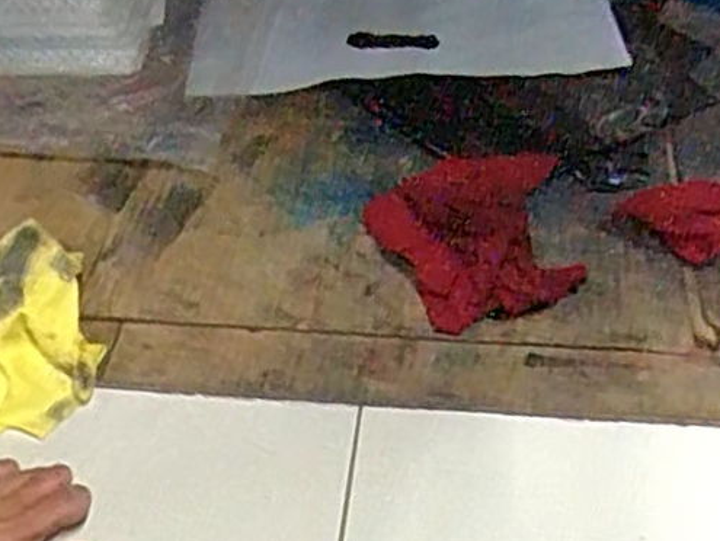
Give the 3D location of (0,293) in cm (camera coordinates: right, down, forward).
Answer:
(-22.6, 1.4, 58.9)

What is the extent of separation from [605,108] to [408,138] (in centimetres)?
15.0

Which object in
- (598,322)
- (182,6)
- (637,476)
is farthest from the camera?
(182,6)

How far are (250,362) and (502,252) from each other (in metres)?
0.175

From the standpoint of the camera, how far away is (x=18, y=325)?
1.886 feet

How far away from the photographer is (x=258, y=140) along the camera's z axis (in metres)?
0.711

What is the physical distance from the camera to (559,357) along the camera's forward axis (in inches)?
22.21

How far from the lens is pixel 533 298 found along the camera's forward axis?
58.2 centimetres

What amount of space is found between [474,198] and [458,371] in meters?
0.131

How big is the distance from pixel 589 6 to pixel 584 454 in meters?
0.437

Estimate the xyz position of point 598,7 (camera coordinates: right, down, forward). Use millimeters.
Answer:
(205, -225, 796)

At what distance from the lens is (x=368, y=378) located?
0.562 meters

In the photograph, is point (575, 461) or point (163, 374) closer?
point (575, 461)

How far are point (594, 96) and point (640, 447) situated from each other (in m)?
0.300

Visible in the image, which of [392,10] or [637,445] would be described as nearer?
[637,445]

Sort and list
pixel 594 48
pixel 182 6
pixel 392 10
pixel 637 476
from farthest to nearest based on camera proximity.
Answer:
pixel 182 6
pixel 392 10
pixel 594 48
pixel 637 476

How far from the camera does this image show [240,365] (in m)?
0.573

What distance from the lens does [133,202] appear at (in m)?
0.668

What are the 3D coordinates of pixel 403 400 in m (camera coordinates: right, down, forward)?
(0.025, 0.076, 0.552)

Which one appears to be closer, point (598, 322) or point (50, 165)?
point (598, 322)

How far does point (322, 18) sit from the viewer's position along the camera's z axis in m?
0.970

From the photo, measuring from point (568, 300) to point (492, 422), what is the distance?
9.5 centimetres

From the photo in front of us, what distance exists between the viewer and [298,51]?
101.1 centimetres
